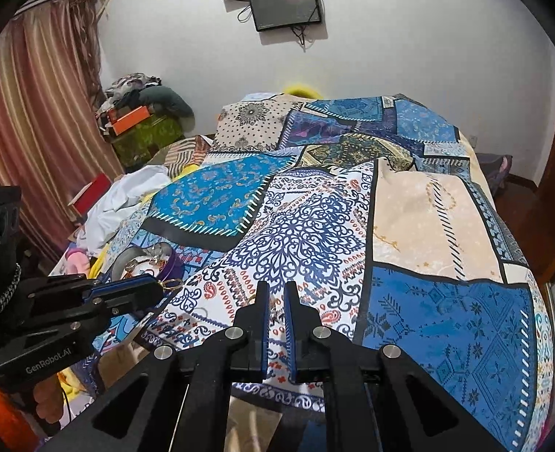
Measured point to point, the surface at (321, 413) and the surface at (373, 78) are 60.2 inches apart.
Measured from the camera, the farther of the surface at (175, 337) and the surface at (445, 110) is the surface at (445, 110).
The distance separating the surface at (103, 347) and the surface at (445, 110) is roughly 71.0 inches.
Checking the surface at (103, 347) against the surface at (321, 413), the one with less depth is the surface at (321, 413).
